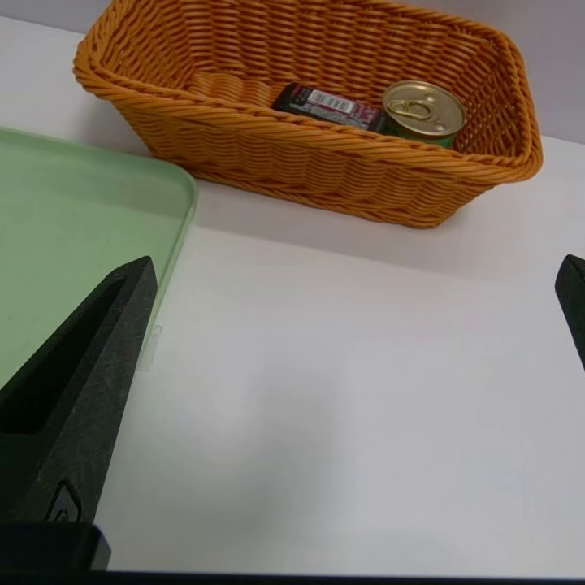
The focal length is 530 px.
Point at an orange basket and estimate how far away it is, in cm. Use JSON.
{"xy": [191, 62], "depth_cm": 44.4}
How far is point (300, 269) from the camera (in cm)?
35.4
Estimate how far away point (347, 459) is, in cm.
28.0
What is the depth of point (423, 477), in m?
0.281
